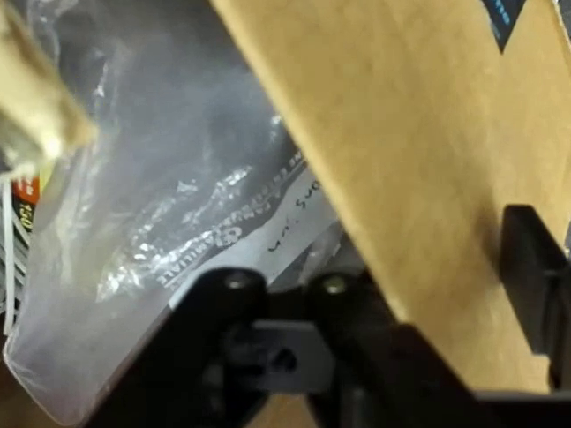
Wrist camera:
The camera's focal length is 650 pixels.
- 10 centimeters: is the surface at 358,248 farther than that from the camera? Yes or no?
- yes
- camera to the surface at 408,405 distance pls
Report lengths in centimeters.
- around 9 centimeters
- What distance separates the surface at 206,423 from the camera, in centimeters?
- around 9 centimeters
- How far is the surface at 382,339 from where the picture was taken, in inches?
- around 4 inches
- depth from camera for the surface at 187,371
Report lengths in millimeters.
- around 100 millimeters
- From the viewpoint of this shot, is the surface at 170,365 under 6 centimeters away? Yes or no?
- no
